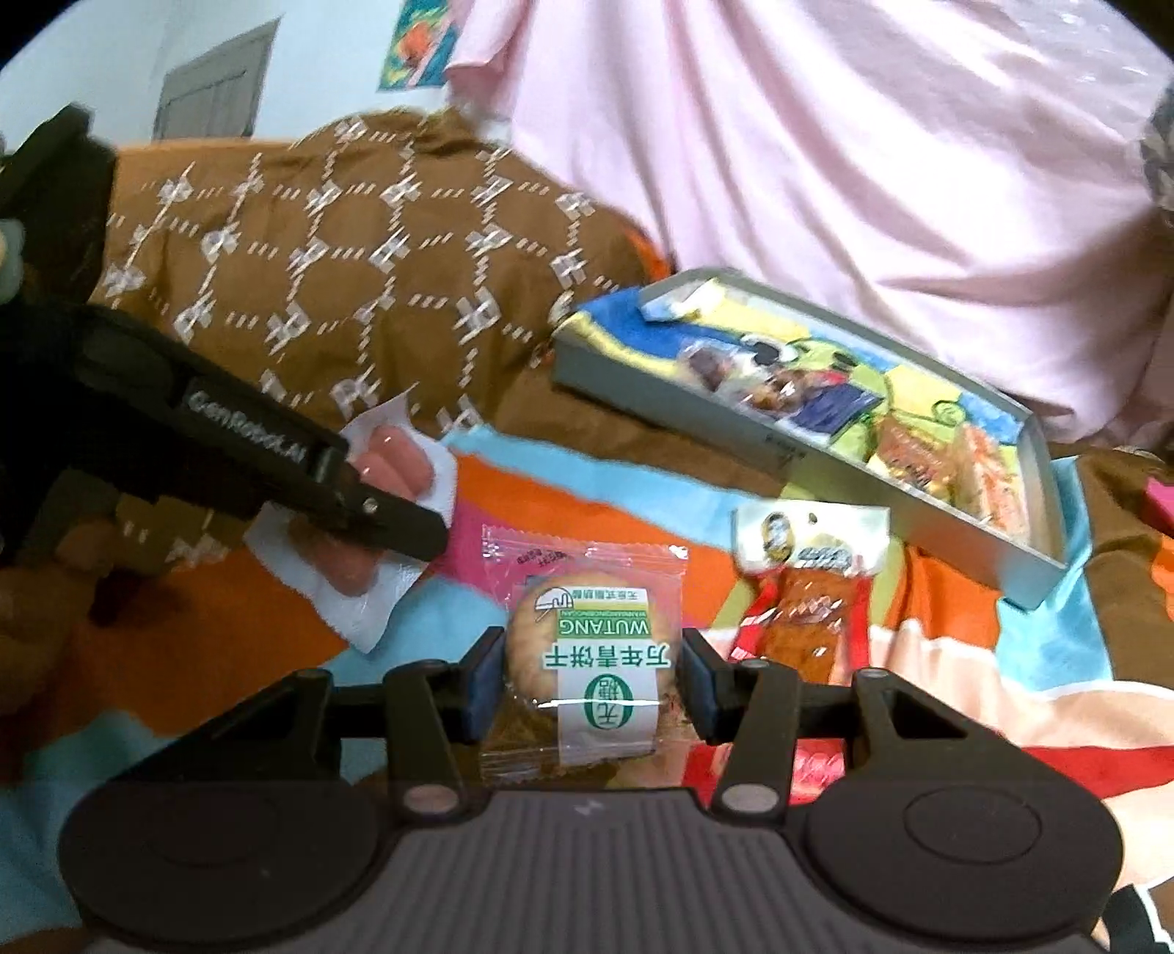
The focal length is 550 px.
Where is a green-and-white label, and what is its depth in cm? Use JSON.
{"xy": [605, 657], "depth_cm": 12.4}
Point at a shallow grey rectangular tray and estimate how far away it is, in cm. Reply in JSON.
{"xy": [1025, 571], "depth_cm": 22.8}
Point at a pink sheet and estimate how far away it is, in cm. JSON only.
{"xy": [899, 164], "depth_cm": 37.8}
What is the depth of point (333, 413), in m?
0.293
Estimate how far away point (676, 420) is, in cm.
32.4
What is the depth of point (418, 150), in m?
0.402
